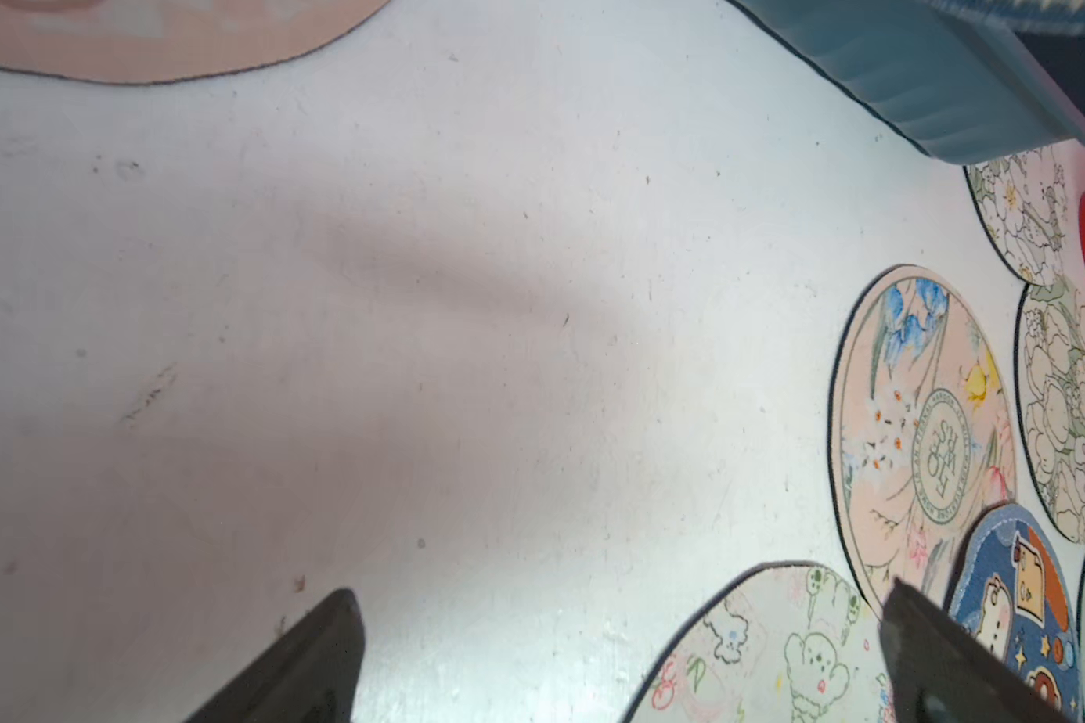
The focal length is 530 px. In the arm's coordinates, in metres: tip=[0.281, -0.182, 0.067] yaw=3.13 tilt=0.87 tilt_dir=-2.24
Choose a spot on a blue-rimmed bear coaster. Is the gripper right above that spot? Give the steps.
Blue-rimmed bear coaster: pixel (1007, 606)
Spot straight below the gripper: (497, 559)
Offset right in the image ~ 0.288 m
Offset up in the image ~ -0.057 m
Image right, in the arm's axes = (cos(yaw), sin(yaw)) = (cos(3.13), sin(3.13)) = (-1.000, 0.012)
Image up, in the arm's axes = (-sin(yaw), cos(yaw)) = (-0.012, -1.000)
Move = offset right * image right + offset up * image up = 0.288 * (-1.000, 0.012) + (-0.057) * (-0.012, -1.000) = (-0.287, 0.060) m
Goal = tip + move = (0.281, -0.182) + (-0.287, 0.060) = (-0.006, -0.122) m
Distance to move = sqrt((-0.287)**2 + 0.060**2) = 0.293 m
Lined up (within 0.02 m)? 0.293 >= 0.02, so no
